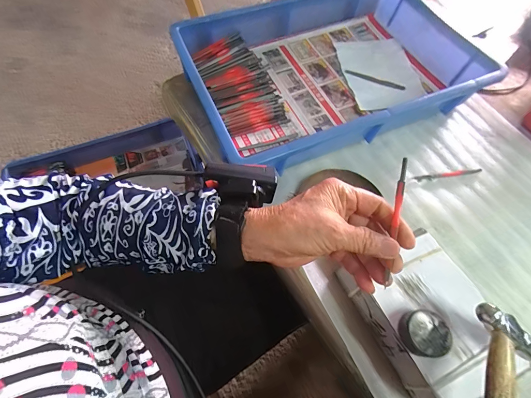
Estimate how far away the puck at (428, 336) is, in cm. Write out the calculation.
Edge pixels: (398, 333), (451, 333)
Actual span ≈ 4.9 cm
Apparent span = 451 - 398 = 53 px
Focal length ≈ 300 px
Depth = focal length · actual span / apparent span = 300 · 4.9 / 53 = 27.7 cm
